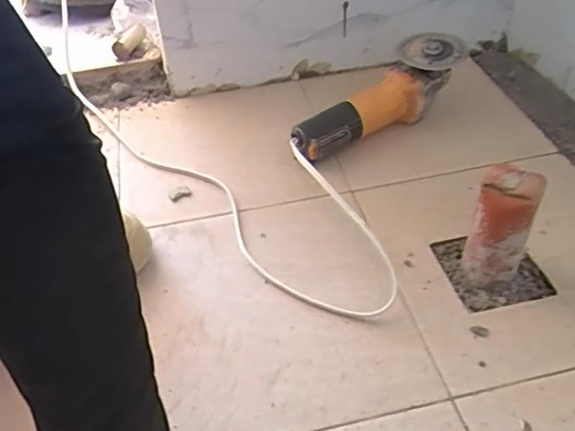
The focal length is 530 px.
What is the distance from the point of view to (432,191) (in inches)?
26.88

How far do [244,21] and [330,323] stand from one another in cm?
55.5

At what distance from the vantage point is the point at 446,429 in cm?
46.1

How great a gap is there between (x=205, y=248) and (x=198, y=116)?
0.28m

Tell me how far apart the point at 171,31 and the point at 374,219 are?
41.7 cm

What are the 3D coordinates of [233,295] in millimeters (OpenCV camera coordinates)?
(-59, 87, 574)

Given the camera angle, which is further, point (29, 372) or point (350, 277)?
point (350, 277)

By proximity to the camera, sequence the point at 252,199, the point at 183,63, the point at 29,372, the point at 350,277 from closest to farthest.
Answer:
the point at 29,372
the point at 350,277
the point at 252,199
the point at 183,63

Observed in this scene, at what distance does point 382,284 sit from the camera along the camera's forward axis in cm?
56.8

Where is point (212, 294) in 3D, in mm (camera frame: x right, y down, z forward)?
(-82, 87, 575)

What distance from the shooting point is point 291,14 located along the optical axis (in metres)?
0.83

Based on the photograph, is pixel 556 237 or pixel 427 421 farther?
pixel 556 237

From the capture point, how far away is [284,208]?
0.68m

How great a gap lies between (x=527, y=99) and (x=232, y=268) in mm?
564

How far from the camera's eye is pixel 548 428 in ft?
1.50

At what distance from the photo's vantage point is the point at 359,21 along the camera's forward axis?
2.685 ft

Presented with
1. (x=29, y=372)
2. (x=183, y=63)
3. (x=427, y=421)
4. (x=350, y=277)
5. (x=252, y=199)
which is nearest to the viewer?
(x=29, y=372)

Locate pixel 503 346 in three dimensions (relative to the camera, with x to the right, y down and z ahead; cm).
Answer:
(21.0, 12.7, 51.5)

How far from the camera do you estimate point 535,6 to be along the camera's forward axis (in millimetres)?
817

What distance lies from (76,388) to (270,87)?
0.66 m

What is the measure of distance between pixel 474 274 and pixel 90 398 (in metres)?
0.42

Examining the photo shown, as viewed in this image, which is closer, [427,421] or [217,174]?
[427,421]

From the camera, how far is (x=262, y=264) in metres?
0.60
